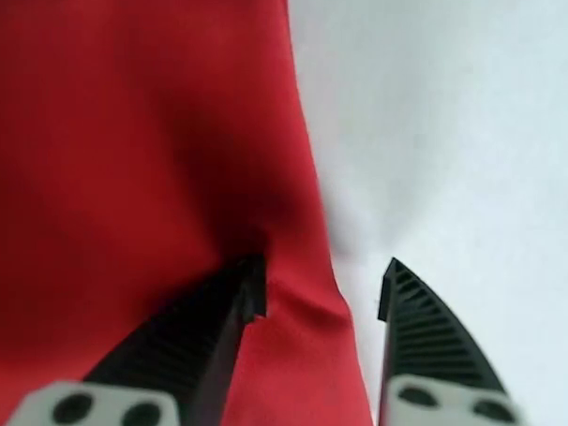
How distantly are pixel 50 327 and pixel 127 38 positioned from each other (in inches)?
3.47

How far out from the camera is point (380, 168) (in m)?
0.127

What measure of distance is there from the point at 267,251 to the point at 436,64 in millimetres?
73

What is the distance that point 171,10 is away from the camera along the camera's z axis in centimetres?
9.9

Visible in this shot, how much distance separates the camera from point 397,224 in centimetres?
13.5

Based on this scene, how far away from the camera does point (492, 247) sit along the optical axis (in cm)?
14.3

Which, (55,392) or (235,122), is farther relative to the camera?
(235,122)

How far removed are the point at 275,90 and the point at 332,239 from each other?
5.0 cm

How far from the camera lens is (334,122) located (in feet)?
0.395

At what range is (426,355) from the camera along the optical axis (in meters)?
0.088

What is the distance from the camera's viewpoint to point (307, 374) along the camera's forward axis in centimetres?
14.6

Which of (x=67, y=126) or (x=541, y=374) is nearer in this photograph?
(x=67, y=126)

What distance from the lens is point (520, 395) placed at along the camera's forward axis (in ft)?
0.575

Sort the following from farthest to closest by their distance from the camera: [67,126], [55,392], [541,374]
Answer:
[541,374]
[67,126]
[55,392]

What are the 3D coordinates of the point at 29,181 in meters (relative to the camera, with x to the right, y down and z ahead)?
(-0.066, -0.008, 0.111)

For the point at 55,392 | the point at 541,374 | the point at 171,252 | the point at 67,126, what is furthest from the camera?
the point at 541,374

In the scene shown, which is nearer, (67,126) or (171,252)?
(67,126)

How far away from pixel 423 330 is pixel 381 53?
0.241 ft

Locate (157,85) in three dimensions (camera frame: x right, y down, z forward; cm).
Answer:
(-3.2, -3.2, 10.7)

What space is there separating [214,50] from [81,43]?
0.101ft

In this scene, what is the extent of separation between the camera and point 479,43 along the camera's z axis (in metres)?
0.117

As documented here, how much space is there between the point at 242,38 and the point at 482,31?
0.066 meters

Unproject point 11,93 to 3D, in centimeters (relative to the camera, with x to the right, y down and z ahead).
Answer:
(-6.5, -2.9, 10.1)
